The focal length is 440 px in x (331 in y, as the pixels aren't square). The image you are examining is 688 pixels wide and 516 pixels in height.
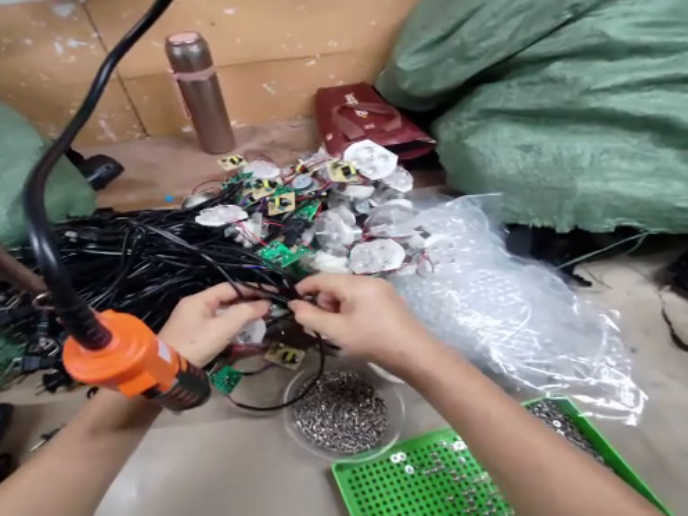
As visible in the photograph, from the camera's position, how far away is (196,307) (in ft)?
1.260

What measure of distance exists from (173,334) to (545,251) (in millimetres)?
506

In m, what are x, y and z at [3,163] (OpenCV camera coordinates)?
(-0.393, -0.143, 0.446)

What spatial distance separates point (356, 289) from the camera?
0.367 meters

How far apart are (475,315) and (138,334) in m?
0.371

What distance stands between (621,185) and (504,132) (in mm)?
151

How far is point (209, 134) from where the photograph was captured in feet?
2.411

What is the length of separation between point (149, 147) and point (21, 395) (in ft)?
1.911

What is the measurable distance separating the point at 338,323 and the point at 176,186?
1.719ft

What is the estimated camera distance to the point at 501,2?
1.680 feet

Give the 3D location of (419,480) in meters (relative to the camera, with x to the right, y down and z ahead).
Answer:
(0.065, 0.269, 0.454)

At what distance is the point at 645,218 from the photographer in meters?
0.534

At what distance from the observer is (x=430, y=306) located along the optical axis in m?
0.480

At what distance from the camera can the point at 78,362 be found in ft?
0.546

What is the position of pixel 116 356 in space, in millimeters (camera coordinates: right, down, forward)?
(-90, 51, 168)

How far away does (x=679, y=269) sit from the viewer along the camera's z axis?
0.609 m

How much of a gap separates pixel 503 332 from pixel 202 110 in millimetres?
606

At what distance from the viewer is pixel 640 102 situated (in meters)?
0.511
